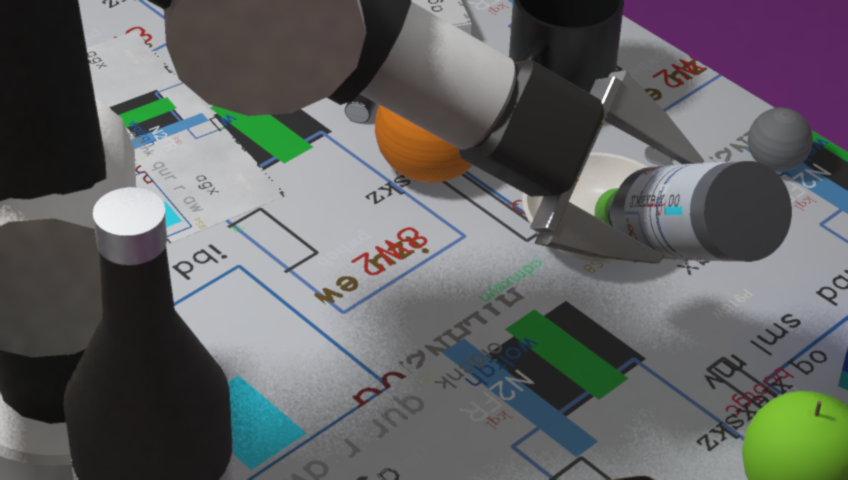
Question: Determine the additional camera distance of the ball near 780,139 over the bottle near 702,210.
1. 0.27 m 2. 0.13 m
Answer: 1

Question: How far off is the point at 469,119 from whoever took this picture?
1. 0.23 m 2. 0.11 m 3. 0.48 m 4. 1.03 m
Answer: 4

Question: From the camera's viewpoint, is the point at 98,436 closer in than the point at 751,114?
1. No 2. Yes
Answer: 2

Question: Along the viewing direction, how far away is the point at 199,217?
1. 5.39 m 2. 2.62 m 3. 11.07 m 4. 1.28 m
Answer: 4

